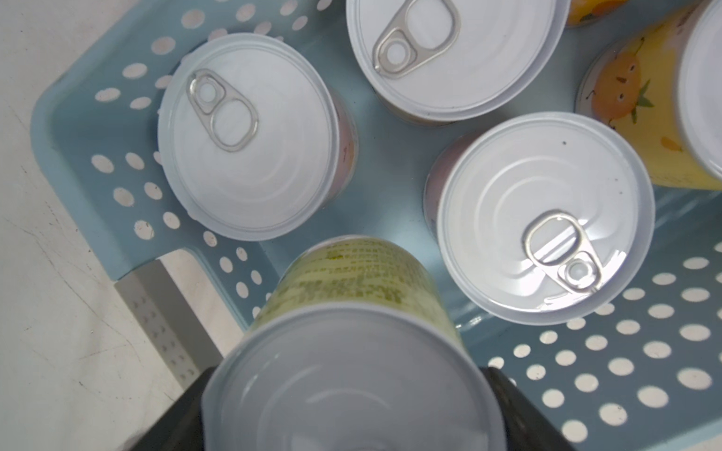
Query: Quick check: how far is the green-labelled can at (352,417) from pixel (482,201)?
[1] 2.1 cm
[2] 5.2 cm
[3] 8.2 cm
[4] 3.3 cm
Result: 3
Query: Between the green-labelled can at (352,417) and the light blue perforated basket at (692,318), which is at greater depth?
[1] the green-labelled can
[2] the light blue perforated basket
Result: 2
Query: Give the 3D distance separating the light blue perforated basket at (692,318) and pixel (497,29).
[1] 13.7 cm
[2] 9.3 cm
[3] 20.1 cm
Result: 1
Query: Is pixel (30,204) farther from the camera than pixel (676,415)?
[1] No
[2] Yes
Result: 2
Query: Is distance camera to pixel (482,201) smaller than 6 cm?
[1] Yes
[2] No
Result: 2
